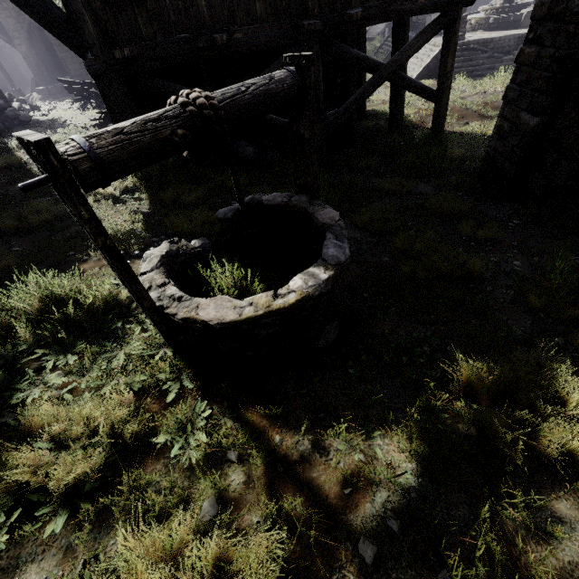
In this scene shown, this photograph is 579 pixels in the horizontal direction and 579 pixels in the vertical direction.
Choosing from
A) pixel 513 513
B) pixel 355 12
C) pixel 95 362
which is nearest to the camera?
pixel 513 513

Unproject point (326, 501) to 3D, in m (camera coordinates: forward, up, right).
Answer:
(1.70, -1.25, 0.22)

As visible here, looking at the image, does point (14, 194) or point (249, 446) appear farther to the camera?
point (14, 194)

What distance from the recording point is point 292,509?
1664mm

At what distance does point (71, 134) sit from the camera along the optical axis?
1071 centimetres

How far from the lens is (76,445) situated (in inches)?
74.1

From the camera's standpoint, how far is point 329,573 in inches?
56.8

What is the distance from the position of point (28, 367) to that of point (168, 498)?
5.95ft

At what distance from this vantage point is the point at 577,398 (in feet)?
6.70

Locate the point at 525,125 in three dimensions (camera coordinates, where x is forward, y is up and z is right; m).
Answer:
(5.94, 3.37, 4.83)

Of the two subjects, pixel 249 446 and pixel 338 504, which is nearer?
pixel 338 504

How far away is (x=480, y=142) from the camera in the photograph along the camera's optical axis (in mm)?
10711

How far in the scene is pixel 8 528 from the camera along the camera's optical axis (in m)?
1.57

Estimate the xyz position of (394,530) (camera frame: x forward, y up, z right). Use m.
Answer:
(1.57, -1.31, 0.57)

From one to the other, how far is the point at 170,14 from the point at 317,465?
7938 mm

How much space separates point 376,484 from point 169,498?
1216 millimetres

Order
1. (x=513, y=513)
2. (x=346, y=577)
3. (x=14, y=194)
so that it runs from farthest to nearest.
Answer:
(x=14, y=194) > (x=513, y=513) > (x=346, y=577)

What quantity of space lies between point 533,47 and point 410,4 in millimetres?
3503

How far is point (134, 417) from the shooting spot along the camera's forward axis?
212 cm

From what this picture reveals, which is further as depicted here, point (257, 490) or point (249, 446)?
point (249, 446)

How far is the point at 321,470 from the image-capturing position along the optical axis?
1.84 m

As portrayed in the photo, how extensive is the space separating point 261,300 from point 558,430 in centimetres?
226

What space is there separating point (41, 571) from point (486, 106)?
1864 cm
